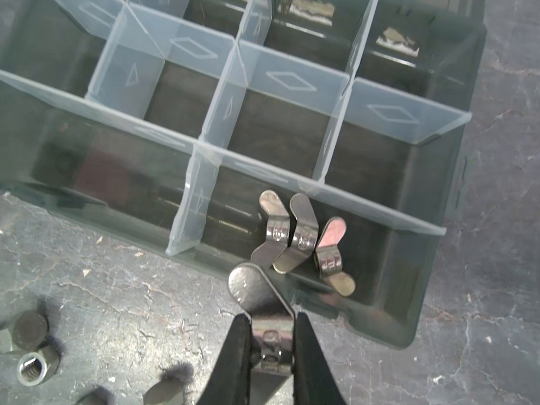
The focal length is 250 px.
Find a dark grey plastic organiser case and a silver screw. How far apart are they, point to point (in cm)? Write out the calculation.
Dark grey plastic organiser case: at (169, 97), depth ~ 20.3 cm
Silver screw: at (22, 336), depth ~ 16.9 cm
Gap in the image plane ~ 18.7 cm
Depth gap = 20.3 - 16.9 = 3.4 cm
Distance = sqrt(gap in the image plane**2 + depth gap**2) = sqrt(18.7**2 + 3.4**2) = 19.0 cm
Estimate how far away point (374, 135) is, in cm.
19.7
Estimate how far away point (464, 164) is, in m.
0.197
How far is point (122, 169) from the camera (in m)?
0.198
